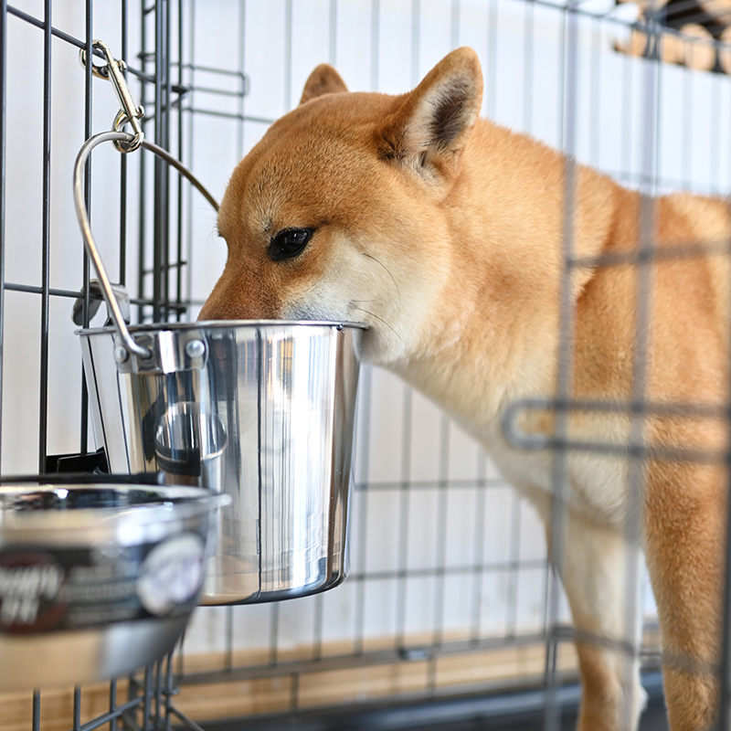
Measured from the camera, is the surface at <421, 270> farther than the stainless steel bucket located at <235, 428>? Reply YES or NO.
YES
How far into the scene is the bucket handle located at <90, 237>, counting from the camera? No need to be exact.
The depth at the bucket handle located at <90, 237> is 58 centimetres.
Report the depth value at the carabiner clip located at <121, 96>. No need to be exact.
The camera is separated from the carabiner clip located at <121, 96> by 65 centimetres.
